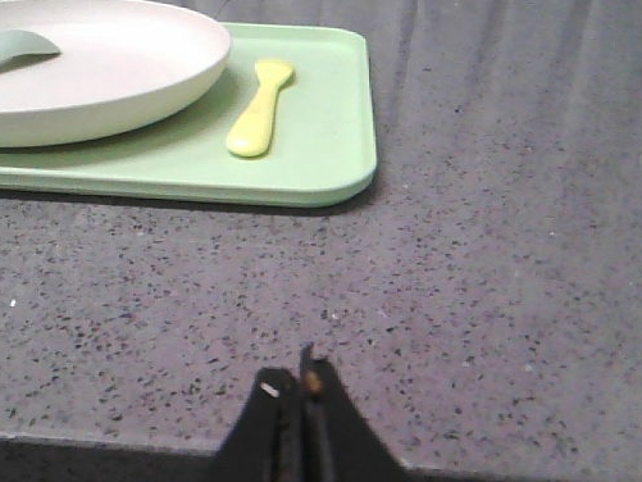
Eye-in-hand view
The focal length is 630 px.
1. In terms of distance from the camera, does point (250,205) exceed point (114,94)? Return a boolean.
False
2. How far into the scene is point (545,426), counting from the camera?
189 millimeters
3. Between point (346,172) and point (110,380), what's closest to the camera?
Point (110,380)
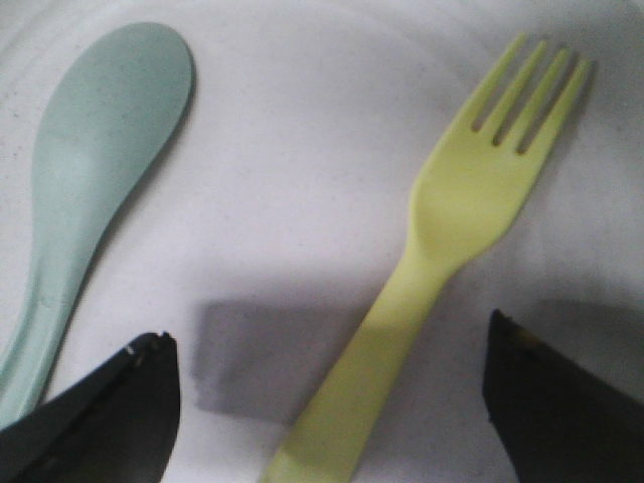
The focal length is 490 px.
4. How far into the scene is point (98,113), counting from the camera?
126 millimeters
